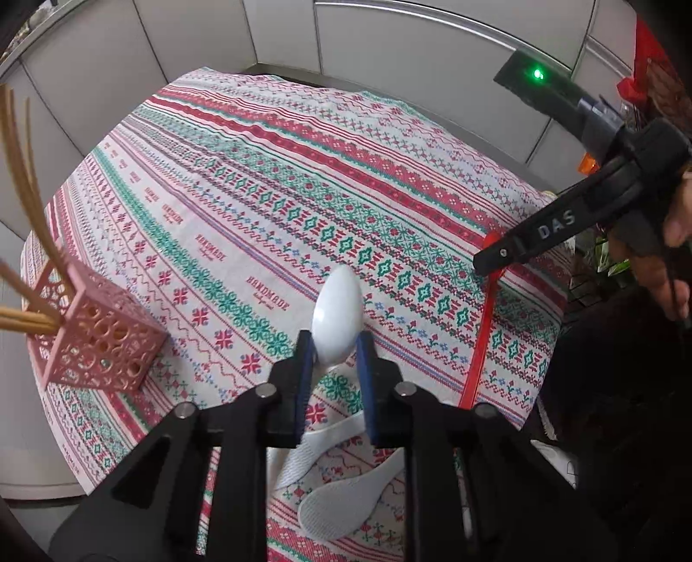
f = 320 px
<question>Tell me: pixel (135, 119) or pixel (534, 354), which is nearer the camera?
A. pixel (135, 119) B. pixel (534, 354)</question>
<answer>B</answer>
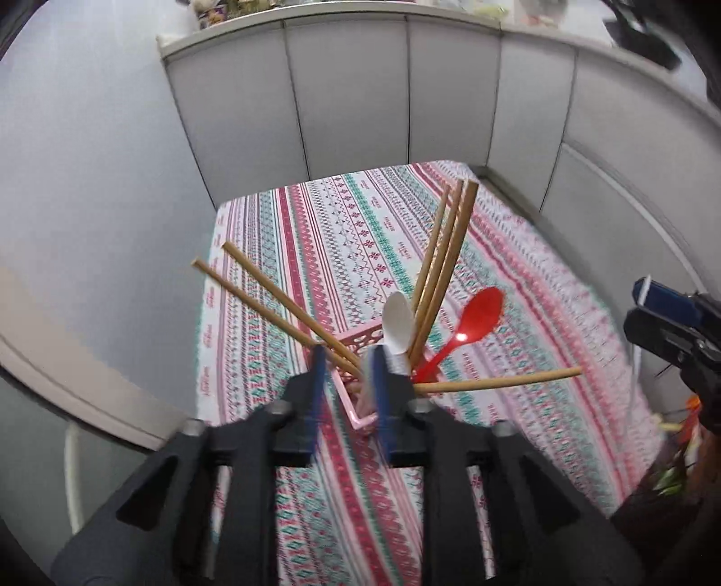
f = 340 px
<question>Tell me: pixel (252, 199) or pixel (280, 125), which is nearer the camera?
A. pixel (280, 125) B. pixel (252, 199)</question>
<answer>B</answer>
